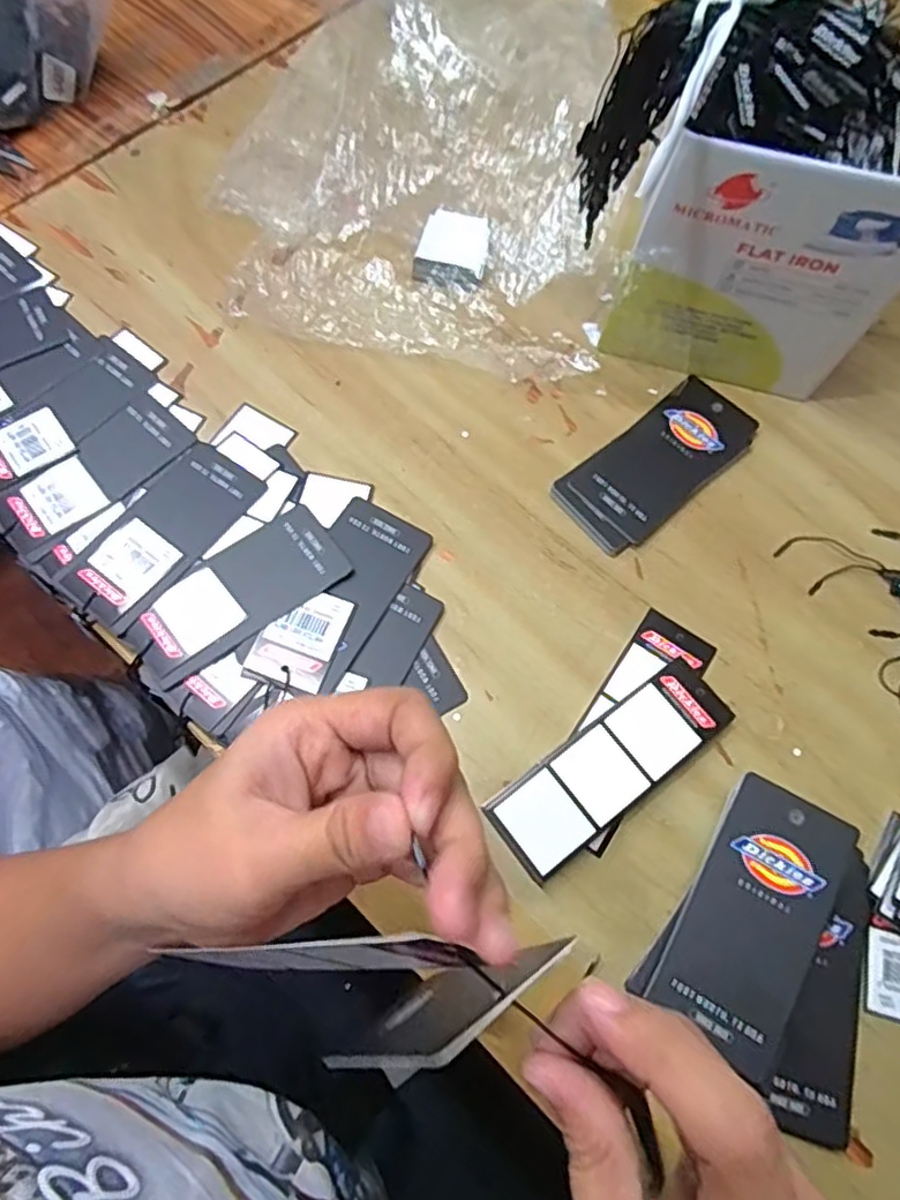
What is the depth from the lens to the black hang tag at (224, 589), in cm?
34.7
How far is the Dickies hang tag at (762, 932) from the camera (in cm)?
28.8
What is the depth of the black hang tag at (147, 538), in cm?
36.1
